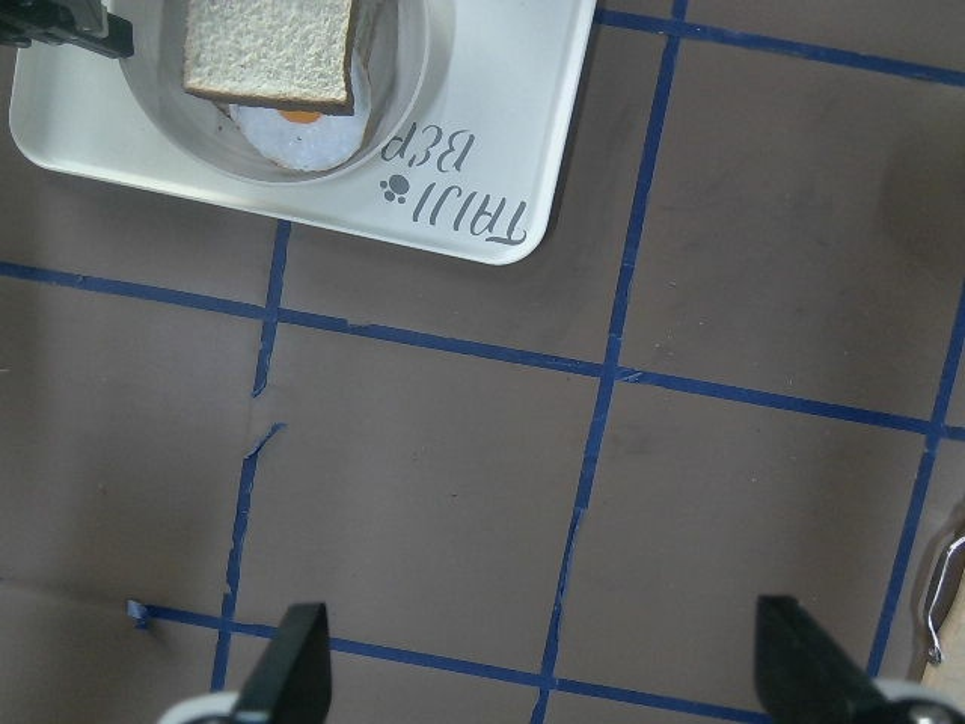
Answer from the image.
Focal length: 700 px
### Given the wrist camera frame, should the end effector be moved up or down to point directly at the bread?
a: down
b: up
b: up

### Forward gap along the approach axis between gripper tips and the bread?
a: 28.2 centimeters
b: 50.9 centimeters
a: 28.2 centimeters

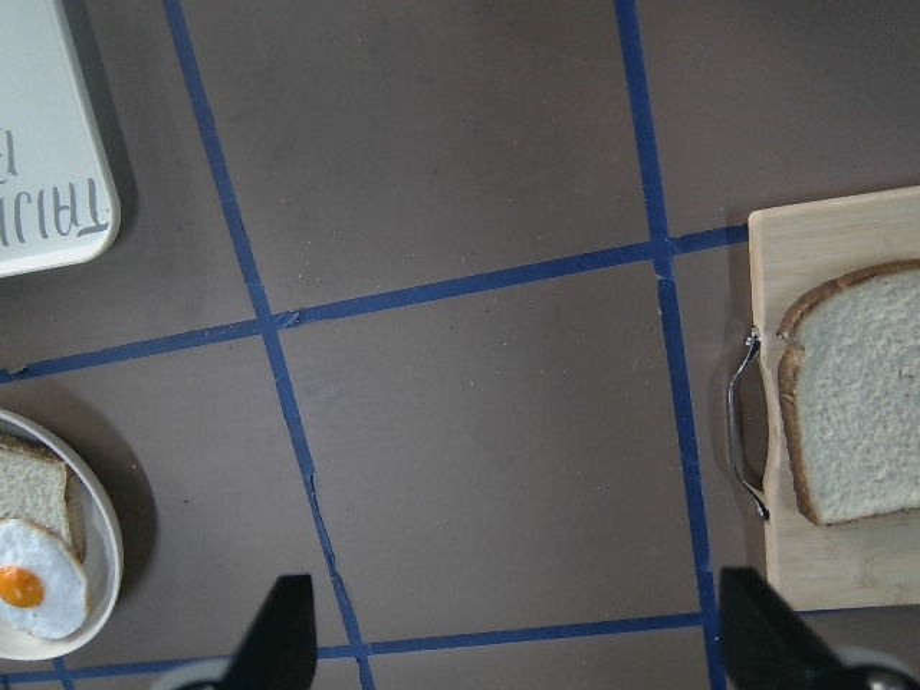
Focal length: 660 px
### Given the wrist camera frame, should the end effector be moved up or down to point directly at the bread at (851, 331)?
a: down
b: up
b: up

### Forward gap along the approach axis between gripper tips and the bread at (851, 331)?
a: 28.0 centimeters
b: 18.2 centimeters
b: 18.2 centimeters

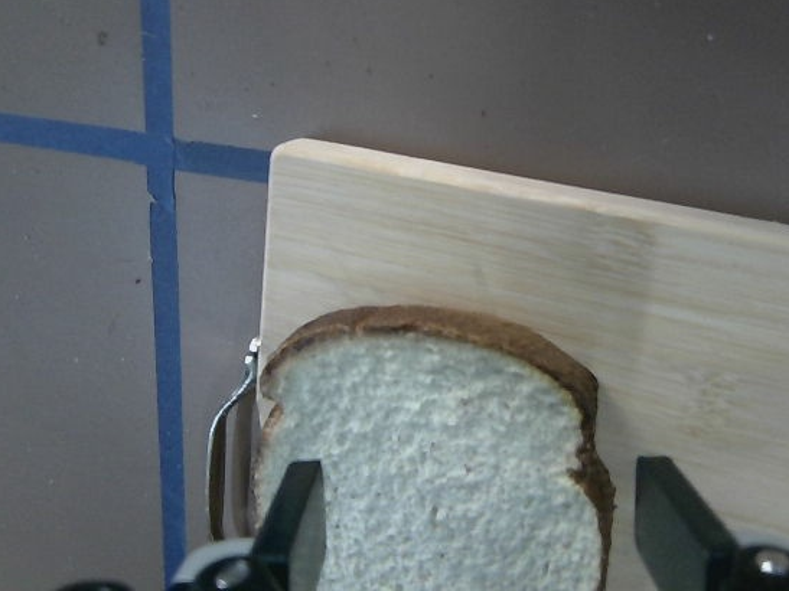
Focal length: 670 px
### Given the wrist camera frame, should the end effector be moved up or down to point directly at the bread?
a: down
b: up
b: up

### Forward gap along the approach axis between gripper tips and the bread? In cm, please.
1.3 centimeters

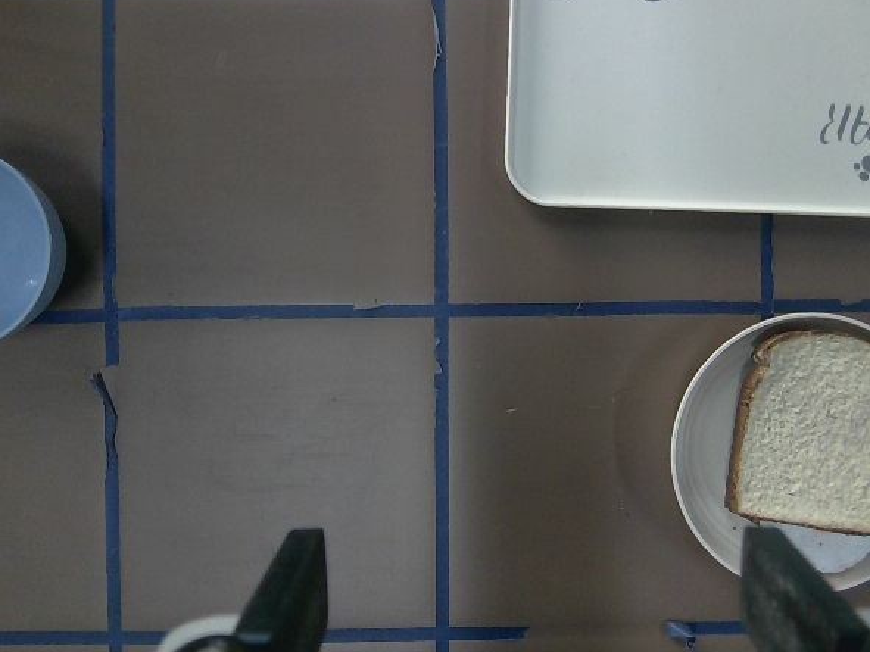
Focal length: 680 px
### Given the wrist camera frame, should the end effector be moved up or down to point directly at the plate at (848, 562)?
a: down
b: up
a: down

### Forward gap along the approach axis between gripper tips and the plate at (848, 562)?
a: 57.8 centimeters
b: 31.1 centimeters
c: 199.0 centimeters
d: 107.2 centimeters
b: 31.1 centimeters

